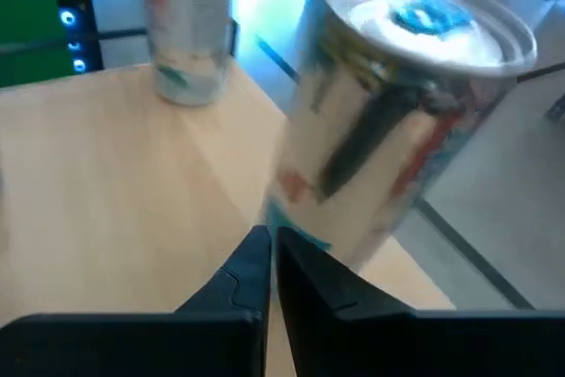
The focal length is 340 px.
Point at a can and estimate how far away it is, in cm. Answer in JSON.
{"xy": [187, 22], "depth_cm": 20.8}
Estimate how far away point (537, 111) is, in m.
2.144
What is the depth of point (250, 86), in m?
0.285
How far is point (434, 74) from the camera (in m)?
0.074
